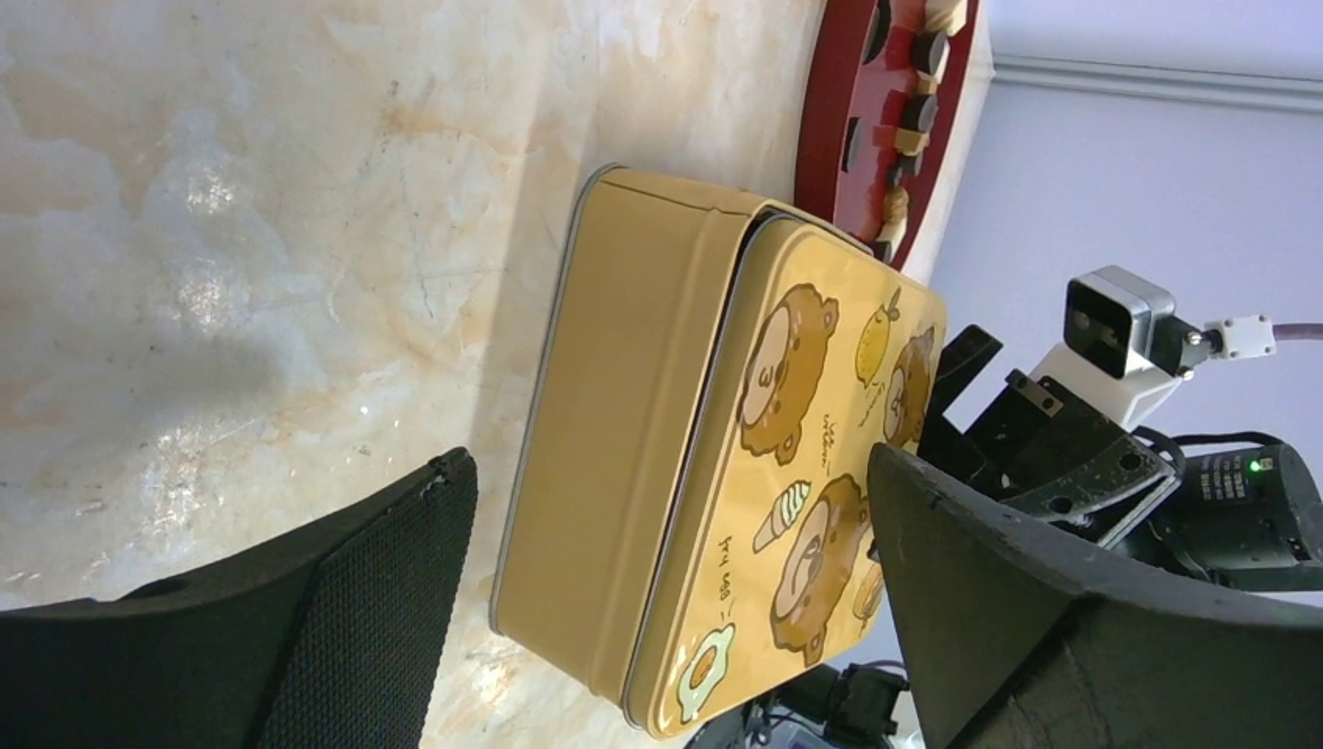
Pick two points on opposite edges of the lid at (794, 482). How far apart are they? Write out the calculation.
Actual size ≈ 18.0 cm
Edge pixels: (737, 703), (856, 247)
Apparent size = √((856 − 737)² + (703 − 247)²) = 471 px
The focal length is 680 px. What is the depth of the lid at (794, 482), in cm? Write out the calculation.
Distance from the camera = focal length × actual size ÷ apparent size = 680 × 18.0 ÷ 471 = 26.0 cm
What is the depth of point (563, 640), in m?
0.228
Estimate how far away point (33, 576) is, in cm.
11.9
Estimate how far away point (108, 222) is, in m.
0.113
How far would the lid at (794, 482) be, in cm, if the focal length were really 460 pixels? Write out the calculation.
Distance from the camera = focal length × actual size ÷ apparent size = 460 × 18.0 ÷ 471 = 17.6 cm
